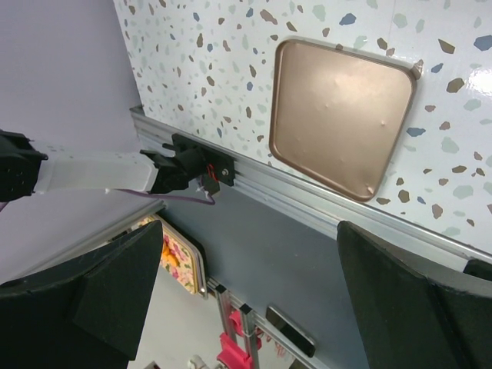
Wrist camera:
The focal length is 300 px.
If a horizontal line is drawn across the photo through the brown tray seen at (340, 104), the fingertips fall below it.
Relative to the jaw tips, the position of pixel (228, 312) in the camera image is lower.
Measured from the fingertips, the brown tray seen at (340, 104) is 29.2 cm away.
